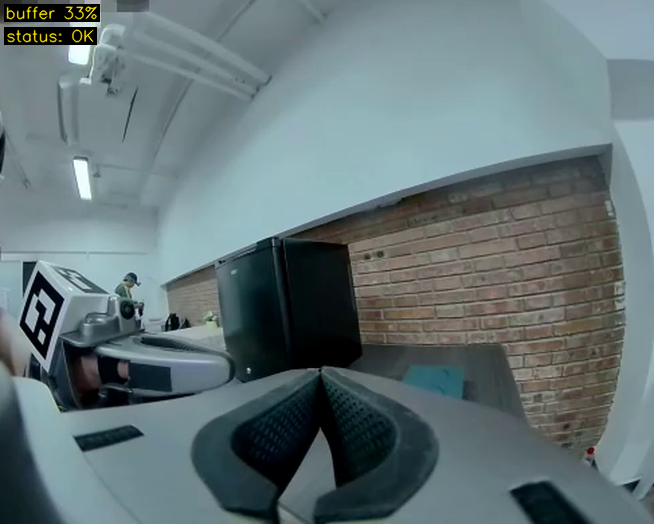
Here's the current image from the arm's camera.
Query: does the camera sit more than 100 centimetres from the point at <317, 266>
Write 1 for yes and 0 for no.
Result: 0
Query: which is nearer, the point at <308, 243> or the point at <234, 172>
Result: The point at <308, 243>
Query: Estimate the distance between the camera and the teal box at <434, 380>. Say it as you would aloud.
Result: Forty-two centimetres
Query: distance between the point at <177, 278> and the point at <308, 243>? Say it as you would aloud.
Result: Two hundred ninety-seven centimetres
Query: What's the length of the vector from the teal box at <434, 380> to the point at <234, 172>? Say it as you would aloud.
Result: One hundred eighty-four centimetres
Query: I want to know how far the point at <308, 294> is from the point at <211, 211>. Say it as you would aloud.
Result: One hundred sixty-seven centimetres
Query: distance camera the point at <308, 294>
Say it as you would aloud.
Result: Sixty centimetres
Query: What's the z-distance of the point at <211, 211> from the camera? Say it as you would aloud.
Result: One hundred seventy-seven centimetres
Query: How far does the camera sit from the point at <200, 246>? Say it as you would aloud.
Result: One hundred ninety-two centimetres
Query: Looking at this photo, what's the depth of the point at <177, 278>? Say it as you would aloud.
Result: Two hundred sixty-four centimetres
